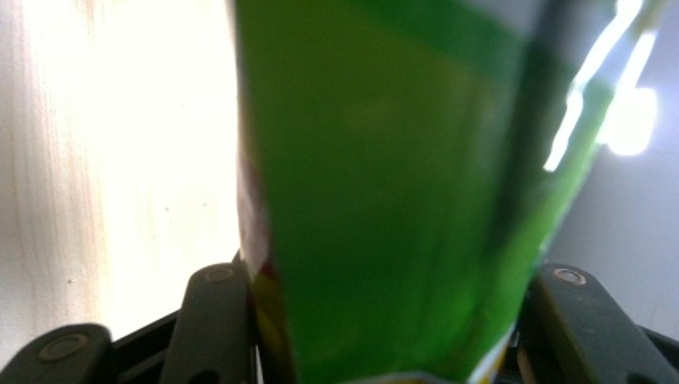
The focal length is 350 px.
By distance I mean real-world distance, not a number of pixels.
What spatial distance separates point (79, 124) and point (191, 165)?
0.229ft

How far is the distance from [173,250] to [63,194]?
0.072 metres

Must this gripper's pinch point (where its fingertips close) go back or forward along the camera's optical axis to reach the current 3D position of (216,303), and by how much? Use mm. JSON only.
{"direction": "back", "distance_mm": 44}

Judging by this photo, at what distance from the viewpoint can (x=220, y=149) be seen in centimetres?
24.3

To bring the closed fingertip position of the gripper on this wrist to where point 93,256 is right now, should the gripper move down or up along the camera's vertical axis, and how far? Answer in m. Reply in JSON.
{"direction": "down", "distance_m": 0.024}

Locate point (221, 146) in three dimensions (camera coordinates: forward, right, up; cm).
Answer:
(24.4, -8.2, 3.2)

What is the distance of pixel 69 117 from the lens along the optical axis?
0.149 meters

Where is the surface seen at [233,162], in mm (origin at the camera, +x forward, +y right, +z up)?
(258, -78, 22)

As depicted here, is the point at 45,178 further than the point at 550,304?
Yes

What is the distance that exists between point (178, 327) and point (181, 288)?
0.564 ft

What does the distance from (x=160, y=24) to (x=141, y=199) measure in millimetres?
96

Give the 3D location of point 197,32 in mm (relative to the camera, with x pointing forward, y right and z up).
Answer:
(217, -88, 100)

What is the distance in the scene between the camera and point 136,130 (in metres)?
0.180

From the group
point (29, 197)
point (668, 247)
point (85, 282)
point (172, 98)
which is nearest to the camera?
point (29, 197)

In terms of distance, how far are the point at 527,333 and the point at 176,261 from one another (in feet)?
0.640

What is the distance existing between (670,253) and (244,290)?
4.074ft

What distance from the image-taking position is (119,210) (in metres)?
0.173

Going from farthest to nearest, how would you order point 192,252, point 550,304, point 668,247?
1. point 668,247
2. point 192,252
3. point 550,304

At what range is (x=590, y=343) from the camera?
0.057 m

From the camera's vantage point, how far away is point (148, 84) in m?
0.185

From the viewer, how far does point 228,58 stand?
24.5cm

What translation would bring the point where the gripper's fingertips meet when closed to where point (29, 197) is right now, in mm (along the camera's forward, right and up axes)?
(25, -131, 4)

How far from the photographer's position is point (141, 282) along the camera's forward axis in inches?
7.40

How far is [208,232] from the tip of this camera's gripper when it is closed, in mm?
159

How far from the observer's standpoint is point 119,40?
0.168 metres

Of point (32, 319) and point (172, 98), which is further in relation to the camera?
point (172, 98)

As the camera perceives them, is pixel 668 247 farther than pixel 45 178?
Yes
